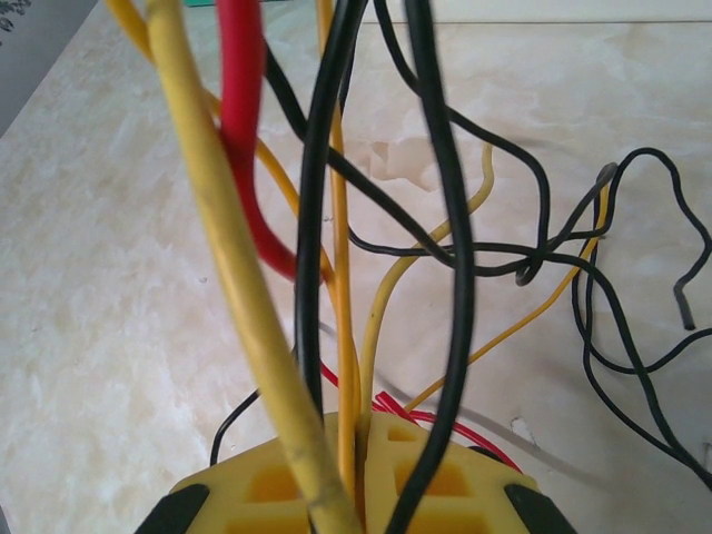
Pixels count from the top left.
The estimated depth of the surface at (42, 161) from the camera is 16.3 in.
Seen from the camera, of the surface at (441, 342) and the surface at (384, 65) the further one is the surface at (384, 65).
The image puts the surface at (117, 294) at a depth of 10.9 in.
